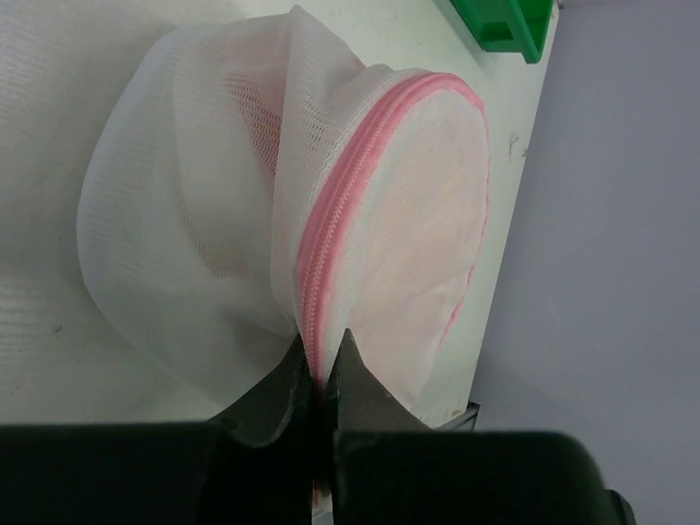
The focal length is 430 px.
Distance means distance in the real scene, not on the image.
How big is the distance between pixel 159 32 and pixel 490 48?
0.388m

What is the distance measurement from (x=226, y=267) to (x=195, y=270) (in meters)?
0.012

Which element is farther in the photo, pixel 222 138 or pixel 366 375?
pixel 222 138

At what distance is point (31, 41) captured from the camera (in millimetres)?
157

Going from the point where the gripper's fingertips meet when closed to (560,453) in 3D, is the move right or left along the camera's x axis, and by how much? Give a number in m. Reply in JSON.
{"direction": "right", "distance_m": 0.024}

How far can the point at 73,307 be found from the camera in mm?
186

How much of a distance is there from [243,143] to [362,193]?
0.209ft

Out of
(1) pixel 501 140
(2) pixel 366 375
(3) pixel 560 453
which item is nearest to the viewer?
(3) pixel 560 453

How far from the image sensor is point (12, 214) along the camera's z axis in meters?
0.162

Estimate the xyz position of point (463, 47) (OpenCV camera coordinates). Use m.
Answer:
(0.112, -0.230, 0.446)

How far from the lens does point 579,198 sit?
719 millimetres

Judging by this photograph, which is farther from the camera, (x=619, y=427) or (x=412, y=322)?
(x=619, y=427)

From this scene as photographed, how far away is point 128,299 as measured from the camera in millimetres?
166

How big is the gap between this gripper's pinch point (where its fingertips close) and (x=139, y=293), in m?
0.077

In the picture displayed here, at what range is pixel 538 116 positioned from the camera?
0.762 metres

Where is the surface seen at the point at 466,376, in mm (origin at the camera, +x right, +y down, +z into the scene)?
(178, 181, 694)

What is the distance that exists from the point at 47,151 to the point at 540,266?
726 mm

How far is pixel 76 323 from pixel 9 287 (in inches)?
1.21

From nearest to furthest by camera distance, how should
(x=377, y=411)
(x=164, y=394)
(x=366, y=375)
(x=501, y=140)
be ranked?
(x=377, y=411) → (x=366, y=375) → (x=164, y=394) → (x=501, y=140)

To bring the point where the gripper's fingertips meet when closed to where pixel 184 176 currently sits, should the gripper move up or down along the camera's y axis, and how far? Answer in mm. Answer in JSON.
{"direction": "up", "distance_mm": 57}

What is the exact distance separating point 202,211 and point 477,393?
0.730m

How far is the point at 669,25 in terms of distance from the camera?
2.212 feet

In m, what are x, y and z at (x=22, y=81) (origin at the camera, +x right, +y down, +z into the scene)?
(-0.124, -0.069, 0.157)

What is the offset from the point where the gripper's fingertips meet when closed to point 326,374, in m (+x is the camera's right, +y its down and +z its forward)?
(0.001, 0.002, -0.046)

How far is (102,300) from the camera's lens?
6.94 inches

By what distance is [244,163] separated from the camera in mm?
144
